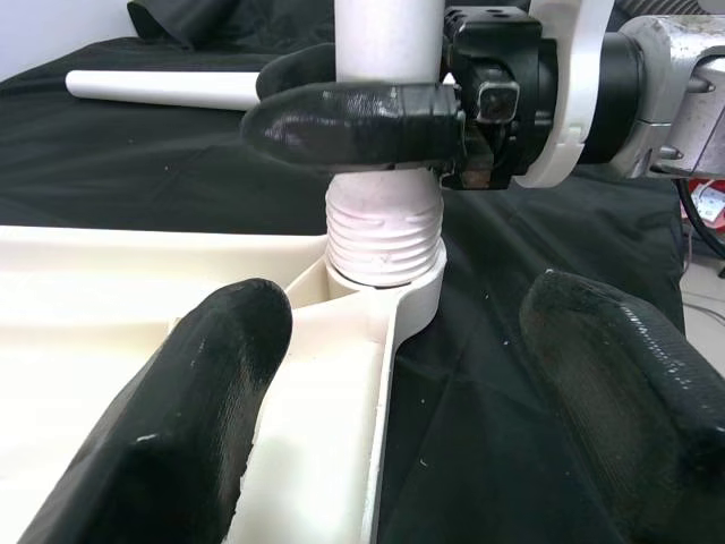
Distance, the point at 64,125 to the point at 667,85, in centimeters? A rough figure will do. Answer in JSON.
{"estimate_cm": 43}

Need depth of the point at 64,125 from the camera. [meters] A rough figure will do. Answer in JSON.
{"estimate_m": 0.38}

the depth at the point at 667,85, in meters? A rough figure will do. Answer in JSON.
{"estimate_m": 0.15}

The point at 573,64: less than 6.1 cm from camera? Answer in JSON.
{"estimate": false}

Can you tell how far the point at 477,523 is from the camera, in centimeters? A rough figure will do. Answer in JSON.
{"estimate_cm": 15}

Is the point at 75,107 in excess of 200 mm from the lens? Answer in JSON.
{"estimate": true}

